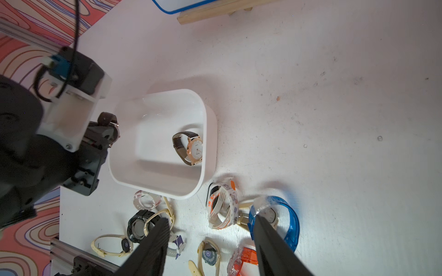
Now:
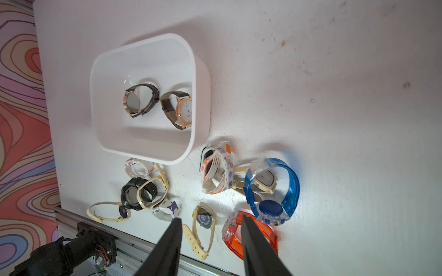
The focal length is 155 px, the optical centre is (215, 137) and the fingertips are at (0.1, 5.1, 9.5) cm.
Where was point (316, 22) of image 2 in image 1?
[303, 85]
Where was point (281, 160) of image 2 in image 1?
[281, 198]
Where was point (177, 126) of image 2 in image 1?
[186, 162]
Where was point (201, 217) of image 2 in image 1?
[206, 253]
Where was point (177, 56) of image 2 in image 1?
[189, 103]
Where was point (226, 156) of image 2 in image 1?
[231, 193]
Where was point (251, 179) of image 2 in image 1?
[255, 215]
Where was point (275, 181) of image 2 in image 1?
[276, 218]
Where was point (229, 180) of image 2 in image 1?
[234, 216]
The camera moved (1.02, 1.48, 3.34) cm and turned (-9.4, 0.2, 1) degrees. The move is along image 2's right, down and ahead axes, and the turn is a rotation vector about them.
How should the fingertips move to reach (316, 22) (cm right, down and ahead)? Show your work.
In image 1: (303, 85)
Lens distortion: small, but non-square pixels can throw off triangulation
Depth by eye ≈ 18.4 cm
Right of the camera ≈ 12.1 cm
Down from the camera ≈ -12.8 cm
From the fingertips = (right, down, depth) - fingertips = (12.1, -12.8, 18.4) - (0.1, 5.1, 9.5) = (12.0, -17.9, 8.9) cm
Between the fingers? no
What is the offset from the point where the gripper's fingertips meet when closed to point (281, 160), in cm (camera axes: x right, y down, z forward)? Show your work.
In image 1: (281, 198)
Lens distortion: small
With the camera's turn undone = (281, 198) rotated by (9.4, -0.2, -1) degrees = (278, 169)
Disparity in y = 169 - 160 = 9 px, too small to triangulate
Depth by eye ≈ 19.6 cm
Right of the camera ≈ 8.3 cm
Down from the camera ≈ 2.7 cm
From the fingertips = (right, down, depth) - fingertips = (8.3, 2.7, 19.6) - (0.1, 5.1, 9.5) = (8.2, -2.4, 10.1) cm
Between the fingers? no
